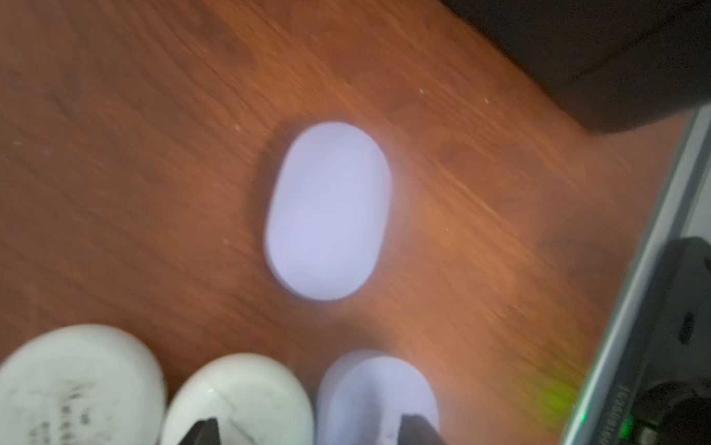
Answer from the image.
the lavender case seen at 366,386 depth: 120 mm
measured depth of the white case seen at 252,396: 111 mm
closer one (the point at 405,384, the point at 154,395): the point at 154,395
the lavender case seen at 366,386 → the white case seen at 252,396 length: 39 mm
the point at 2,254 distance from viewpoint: 107 mm
